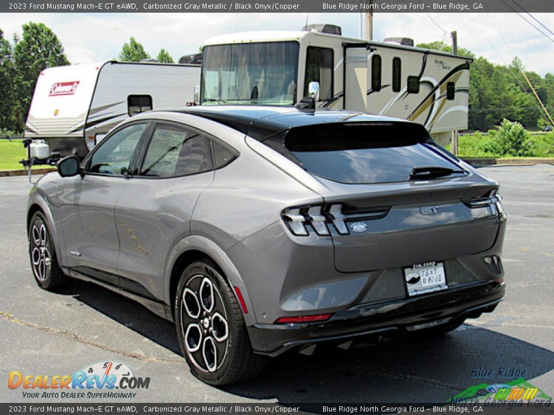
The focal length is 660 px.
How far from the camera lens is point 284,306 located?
358 centimetres

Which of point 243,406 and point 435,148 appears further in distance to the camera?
point 435,148

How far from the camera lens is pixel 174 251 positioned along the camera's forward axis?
428 centimetres

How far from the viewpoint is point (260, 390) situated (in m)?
4.02

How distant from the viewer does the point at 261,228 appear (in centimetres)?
366

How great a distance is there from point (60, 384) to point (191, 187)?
4.94 feet

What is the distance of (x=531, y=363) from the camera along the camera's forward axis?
14.4 feet

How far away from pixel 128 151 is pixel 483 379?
311 centimetres

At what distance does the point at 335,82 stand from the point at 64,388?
12283 millimetres

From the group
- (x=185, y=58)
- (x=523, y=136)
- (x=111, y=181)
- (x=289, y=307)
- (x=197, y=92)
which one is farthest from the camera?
(x=523, y=136)

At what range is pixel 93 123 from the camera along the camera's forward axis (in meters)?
20.5

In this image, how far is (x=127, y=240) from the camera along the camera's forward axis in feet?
16.1

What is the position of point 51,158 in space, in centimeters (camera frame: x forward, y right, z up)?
(1850, -634, 139)

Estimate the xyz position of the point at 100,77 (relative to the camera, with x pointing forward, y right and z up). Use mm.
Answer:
(20328, -5464, 4020)

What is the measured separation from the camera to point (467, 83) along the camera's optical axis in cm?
2298

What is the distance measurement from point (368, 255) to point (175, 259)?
1.33 metres

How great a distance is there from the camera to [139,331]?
5234 mm

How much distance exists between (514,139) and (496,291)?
26.8 meters

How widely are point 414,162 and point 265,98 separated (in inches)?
386

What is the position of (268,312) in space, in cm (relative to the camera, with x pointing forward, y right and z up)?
(363, -5, -58)

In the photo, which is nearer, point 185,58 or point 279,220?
point 279,220

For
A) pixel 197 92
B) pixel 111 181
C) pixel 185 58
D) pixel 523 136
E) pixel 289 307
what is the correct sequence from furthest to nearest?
pixel 523 136, pixel 185 58, pixel 197 92, pixel 111 181, pixel 289 307

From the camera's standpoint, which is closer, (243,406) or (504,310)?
(243,406)
